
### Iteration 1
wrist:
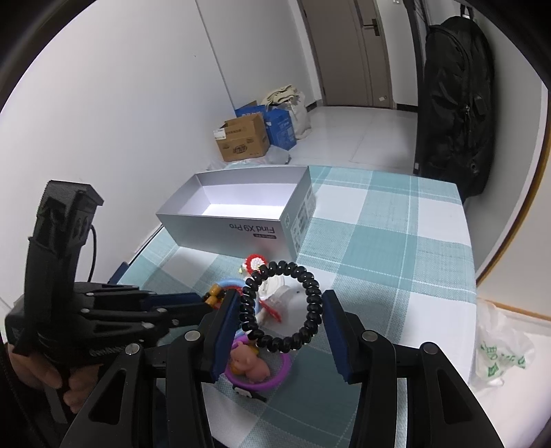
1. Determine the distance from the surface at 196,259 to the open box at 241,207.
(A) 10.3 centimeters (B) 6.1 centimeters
A
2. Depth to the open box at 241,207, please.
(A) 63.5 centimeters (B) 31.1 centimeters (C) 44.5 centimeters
B
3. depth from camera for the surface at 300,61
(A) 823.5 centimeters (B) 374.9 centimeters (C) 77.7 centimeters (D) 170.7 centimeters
D

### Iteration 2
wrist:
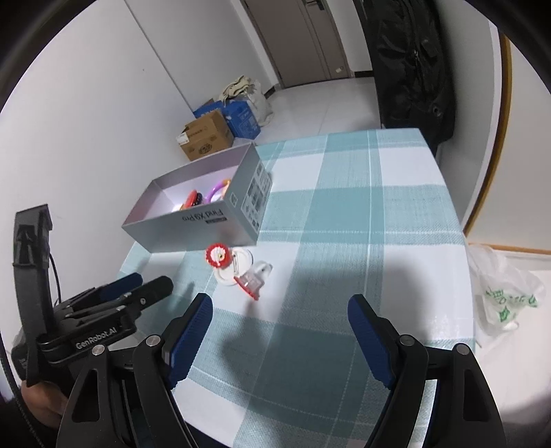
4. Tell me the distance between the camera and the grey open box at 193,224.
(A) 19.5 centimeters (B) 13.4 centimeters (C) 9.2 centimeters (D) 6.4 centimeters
A

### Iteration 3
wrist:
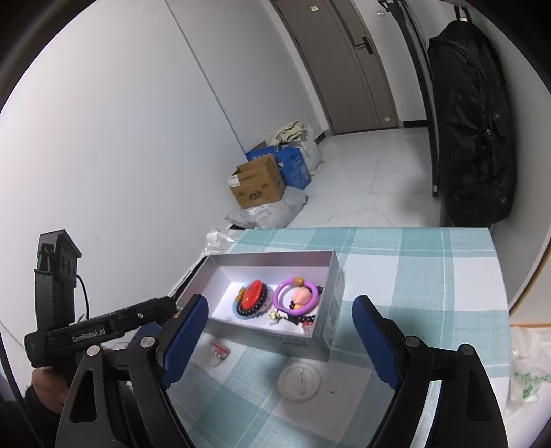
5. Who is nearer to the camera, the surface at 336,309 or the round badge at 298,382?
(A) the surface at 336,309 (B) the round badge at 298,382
B
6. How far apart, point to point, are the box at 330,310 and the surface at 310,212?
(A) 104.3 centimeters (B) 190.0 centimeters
A
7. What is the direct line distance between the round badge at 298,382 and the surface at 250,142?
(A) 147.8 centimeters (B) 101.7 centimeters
A
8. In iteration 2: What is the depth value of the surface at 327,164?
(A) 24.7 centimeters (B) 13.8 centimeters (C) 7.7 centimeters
A
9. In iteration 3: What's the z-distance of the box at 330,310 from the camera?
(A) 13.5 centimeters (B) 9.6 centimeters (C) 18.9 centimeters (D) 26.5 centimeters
C
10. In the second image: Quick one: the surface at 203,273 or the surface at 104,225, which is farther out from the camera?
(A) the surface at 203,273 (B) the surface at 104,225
B
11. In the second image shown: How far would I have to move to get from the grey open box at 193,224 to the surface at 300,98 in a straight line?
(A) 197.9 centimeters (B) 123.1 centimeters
A
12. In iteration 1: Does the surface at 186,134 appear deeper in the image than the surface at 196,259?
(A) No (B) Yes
B
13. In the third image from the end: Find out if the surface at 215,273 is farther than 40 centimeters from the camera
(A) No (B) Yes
A
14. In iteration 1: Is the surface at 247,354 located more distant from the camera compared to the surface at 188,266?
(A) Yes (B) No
B
